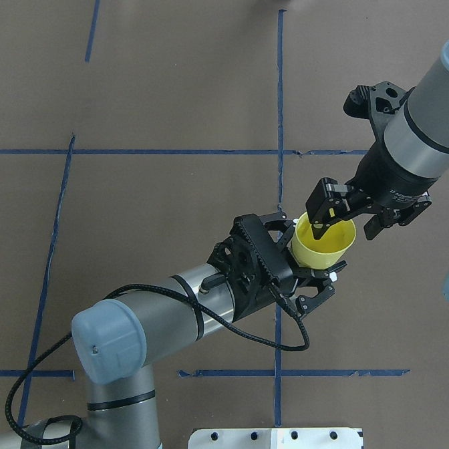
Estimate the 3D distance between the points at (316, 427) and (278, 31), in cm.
77.1
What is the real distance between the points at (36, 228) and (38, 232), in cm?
0.9
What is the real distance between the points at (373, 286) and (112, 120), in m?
0.594
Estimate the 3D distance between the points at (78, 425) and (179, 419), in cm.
24.3
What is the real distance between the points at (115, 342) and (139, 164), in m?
0.516
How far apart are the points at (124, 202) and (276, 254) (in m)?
0.481
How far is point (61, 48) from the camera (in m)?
0.977
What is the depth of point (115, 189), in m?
0.865
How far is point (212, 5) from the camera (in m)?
1.024
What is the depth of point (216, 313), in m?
0.490
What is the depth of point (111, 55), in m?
0.974
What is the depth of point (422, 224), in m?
0.852
